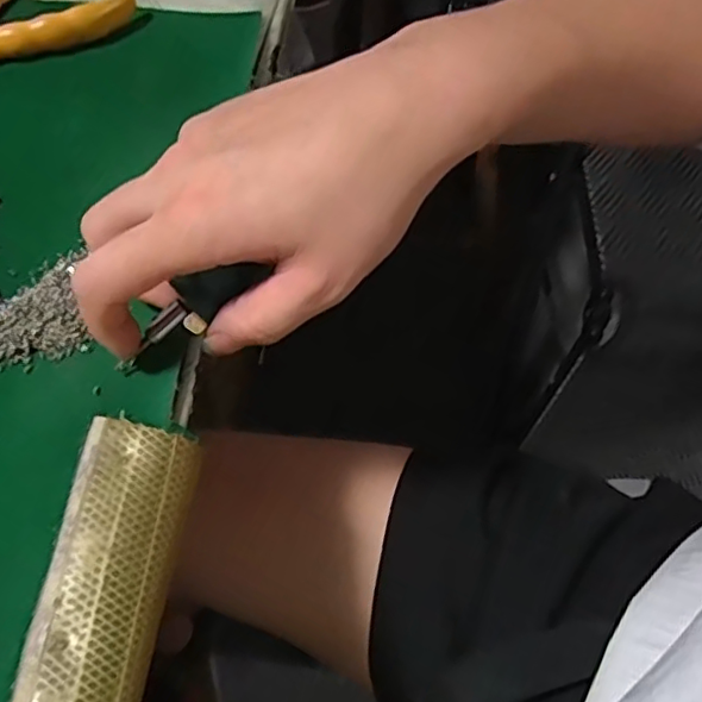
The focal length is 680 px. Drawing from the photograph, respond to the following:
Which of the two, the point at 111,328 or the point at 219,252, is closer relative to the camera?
the point at 219,252

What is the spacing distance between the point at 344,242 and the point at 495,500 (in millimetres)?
248

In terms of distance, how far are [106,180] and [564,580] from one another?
12.58 inches

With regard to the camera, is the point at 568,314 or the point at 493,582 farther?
the point at 568,314

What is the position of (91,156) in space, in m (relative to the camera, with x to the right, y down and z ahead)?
(-0.124, -0.093, 0.317)

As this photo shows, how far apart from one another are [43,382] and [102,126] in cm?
13.9

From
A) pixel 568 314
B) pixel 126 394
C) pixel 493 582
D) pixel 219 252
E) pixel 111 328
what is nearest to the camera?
pixel 219 252

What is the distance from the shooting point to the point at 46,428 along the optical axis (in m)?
0.250

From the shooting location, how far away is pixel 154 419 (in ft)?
0.832

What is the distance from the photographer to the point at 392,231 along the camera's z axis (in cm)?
22.1

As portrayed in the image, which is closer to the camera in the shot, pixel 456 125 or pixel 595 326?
pixel 456 125

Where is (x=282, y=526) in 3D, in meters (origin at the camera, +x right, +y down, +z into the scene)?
(-0.041, 0.103, 0.400)

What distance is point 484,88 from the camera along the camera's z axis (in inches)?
8.48

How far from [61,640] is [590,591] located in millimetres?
273

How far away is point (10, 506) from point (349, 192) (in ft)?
0.531

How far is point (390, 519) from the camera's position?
40.5 centimetres

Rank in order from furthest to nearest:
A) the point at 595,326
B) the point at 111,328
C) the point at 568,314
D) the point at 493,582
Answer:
the point at 568,314, the point at 595,326, the point at 493,582, the point at 111,328

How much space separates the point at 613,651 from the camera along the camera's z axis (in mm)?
315

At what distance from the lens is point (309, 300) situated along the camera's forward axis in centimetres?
22.5

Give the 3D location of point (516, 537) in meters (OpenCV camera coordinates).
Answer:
(0.094, 0.107, 0.398)

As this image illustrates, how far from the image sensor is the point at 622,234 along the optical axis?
32.43 inches

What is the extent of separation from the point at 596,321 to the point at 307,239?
664 millimetres

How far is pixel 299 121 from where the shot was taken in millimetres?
210
